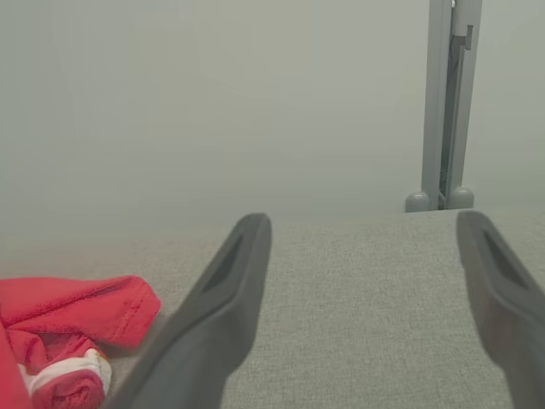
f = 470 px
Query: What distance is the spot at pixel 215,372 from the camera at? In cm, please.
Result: 7.9
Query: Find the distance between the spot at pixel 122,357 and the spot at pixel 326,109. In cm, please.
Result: 46.0
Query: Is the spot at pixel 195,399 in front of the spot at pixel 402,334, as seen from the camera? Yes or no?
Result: yes
